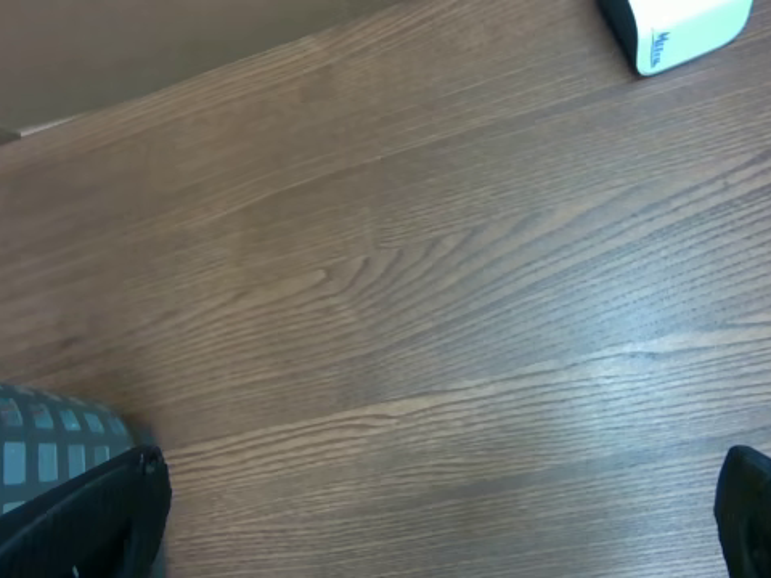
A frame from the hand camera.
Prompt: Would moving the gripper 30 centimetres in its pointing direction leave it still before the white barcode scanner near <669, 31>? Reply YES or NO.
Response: YES

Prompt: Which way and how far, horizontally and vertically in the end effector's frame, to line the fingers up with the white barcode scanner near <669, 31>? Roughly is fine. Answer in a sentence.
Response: To line the gripper up with the white barcode scanner near <669, 31> in its own frame, it should move 18 centimetres to the right and 8 centimetres up.

